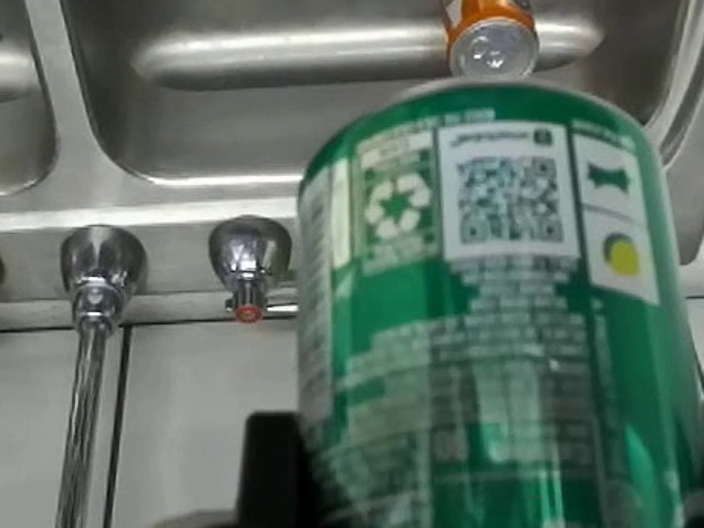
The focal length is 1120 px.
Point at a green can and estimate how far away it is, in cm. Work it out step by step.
Pixel: (496, 358)
Edges: (306, 435), (695, 378)
Size in the image = √((695 - 306)² + (435 - 378)²) = 393 px
Physical size ≈ 5.1 cm
Distance from the camera = focal length × physical size / size in the image = 1120 × 5.1 / 393 = 14.5 cm
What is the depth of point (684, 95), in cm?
69.0
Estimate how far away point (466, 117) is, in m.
0.152
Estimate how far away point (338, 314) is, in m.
0.151
